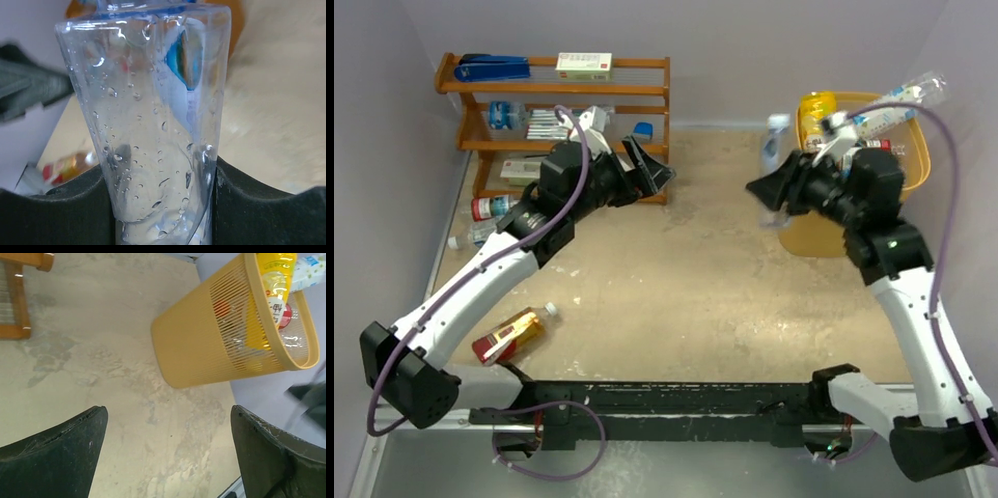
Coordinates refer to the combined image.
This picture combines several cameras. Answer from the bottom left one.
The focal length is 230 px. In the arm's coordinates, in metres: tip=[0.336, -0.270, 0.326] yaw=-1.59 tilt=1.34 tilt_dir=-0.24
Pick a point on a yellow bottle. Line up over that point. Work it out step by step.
Yellow bottle: pixel (275, 271)
Going straight down, the gripper lands at: (34, 445)
Error right in the image: about 0.203 m
Error up in the image: about 0.256 m
Image right, in the arm's axes = (cos(yaw), sin(yaw)) = (cos(-1.59), sin(-1.59)) = (-0.019, -1.000)
Image up, in the arm's axes = (-sin(yaw), cos(yaw)) = (1.000, -0.019)
Move = error right * image right + error up * image up = 0.203 * (-0.019, -1.000) + 0.256 * (1.000, -0.019) = (0.252, -0.208) m
New position = tip + move = (0.336, -0.270) + (0.252, -0.208) = (0.588, -0.478) m
Length of the move = sqrt(0.252^2 + (-0.208)^2) = 0.327 m
Lined up before moving (within 0.02 m)? 0.327 >= 0.02, so no
